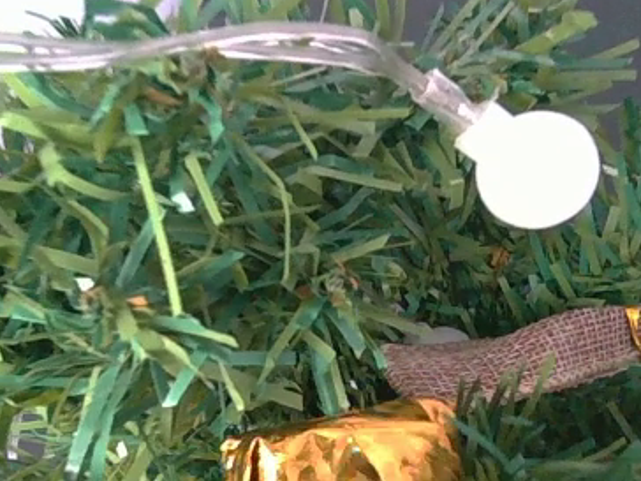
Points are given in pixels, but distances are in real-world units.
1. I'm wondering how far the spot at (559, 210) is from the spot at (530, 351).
5.2 cm
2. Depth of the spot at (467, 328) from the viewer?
16.1 cm
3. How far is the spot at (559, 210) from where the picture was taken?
9.3 cm
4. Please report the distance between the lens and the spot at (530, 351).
13.7 cm
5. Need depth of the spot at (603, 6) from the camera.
50.2 cm
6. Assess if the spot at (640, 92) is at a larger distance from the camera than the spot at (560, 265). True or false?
True
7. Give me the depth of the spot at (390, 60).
8.5 cm
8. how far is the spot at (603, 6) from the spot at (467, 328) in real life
41.7 cm
